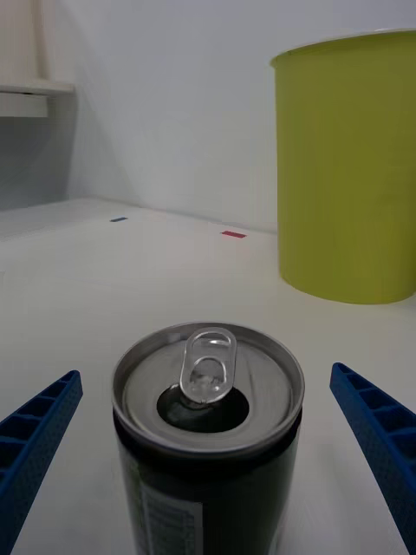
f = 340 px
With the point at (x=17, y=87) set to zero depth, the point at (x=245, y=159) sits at -6.3 in.
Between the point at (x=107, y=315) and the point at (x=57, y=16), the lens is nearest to the point at (x=107, y=315).
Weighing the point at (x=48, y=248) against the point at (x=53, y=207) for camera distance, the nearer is the point at (x=48, y=248).
